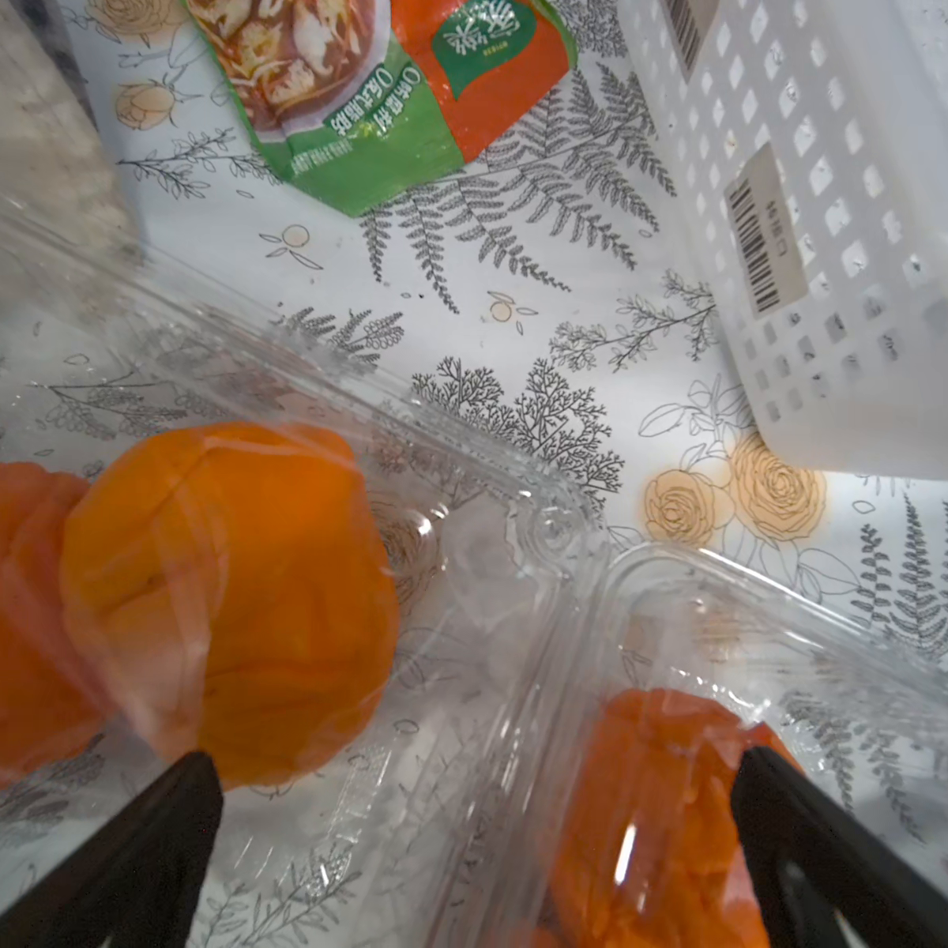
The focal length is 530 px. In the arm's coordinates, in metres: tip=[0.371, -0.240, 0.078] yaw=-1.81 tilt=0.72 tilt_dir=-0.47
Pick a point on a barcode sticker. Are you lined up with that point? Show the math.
Barcode sticker: at (755, 199)
Spot straight below the gripper: (427, 706)
Gap right in the image ≈ 0.084 m
Gap up in the image ≈ 0.133 m
Image right, in the arm's axes = (cos(yaw), sin(yaw)) = (cos(-1.81), sin(-1.81)) = (-0.237, -0.972)
Image up, in the arm's axes = (-sin(yaw), cos(yaw)) = (0.972, -0.237)
Move = gap right × image right + gap up × image up = 0.084 × (-0.237, -0.972) + 0.133 × (0.972, -0.237) = (0.109, -0.113) m
Goal = tip + move = (0.371, -0.240) + (0.109, -0.113) = (0.480, -0.353) m
Length of the move = √(0.109² + (-0.113)²) = 0.157 m
Lined up (within 0.02 m)? 0.157 ≥ 0.02, so no
